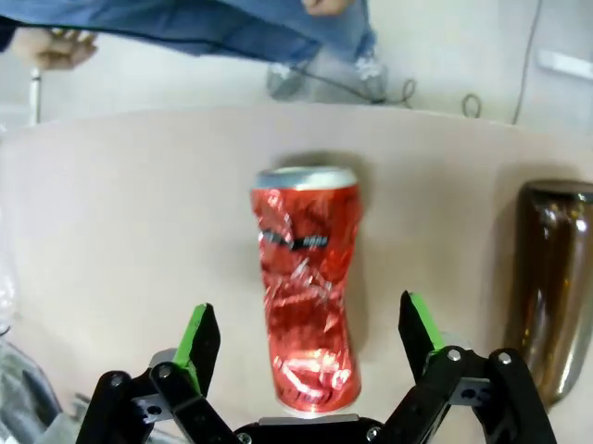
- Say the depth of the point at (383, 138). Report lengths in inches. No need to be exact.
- 7 in.
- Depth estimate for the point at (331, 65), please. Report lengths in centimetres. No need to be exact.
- 85 cm.
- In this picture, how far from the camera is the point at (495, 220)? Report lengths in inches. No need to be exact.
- 6 in.
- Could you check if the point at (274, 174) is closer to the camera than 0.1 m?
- No.
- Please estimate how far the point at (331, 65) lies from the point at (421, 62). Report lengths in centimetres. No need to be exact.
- 24 cm.
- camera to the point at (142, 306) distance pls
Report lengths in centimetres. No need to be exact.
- 24 cm.
